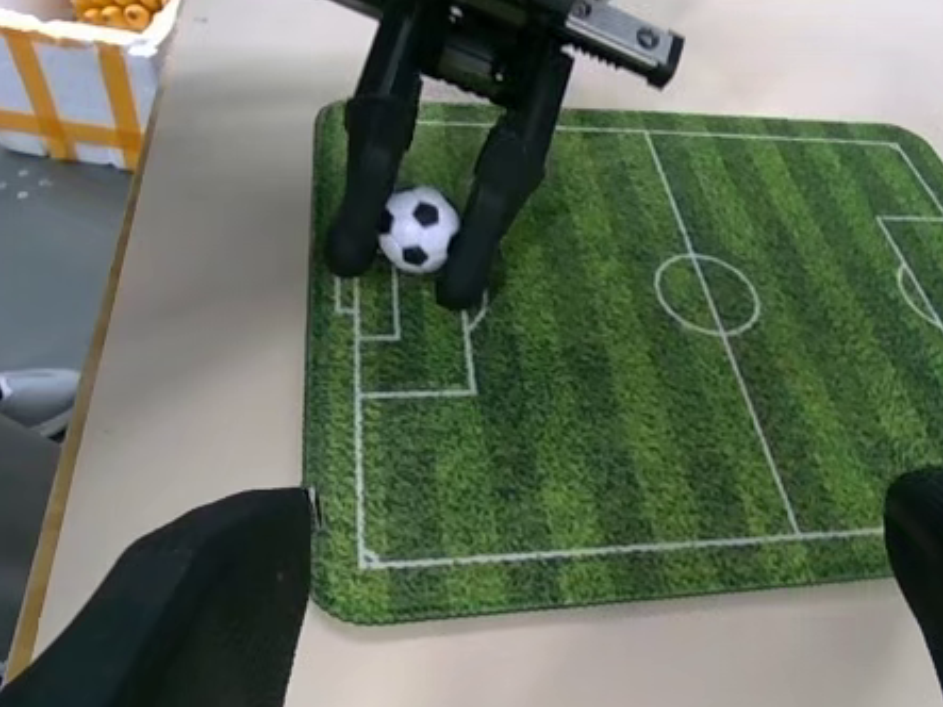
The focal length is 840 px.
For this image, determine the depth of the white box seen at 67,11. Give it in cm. ~131.0cm
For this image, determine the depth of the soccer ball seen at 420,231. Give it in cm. ~23.0cm
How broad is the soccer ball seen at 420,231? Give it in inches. ~0.7in
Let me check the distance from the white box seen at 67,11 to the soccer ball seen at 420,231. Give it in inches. ~57.2in
